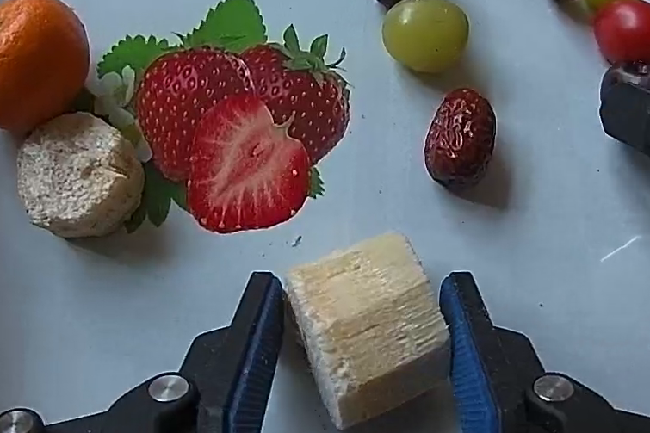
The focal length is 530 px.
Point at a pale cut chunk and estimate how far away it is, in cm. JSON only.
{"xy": [374, 333], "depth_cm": 10.0}
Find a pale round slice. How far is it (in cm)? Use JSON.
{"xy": [77, 170], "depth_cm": 11.1}
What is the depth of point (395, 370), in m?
0.100
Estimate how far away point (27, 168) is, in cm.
11.0
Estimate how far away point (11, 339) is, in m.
0.104
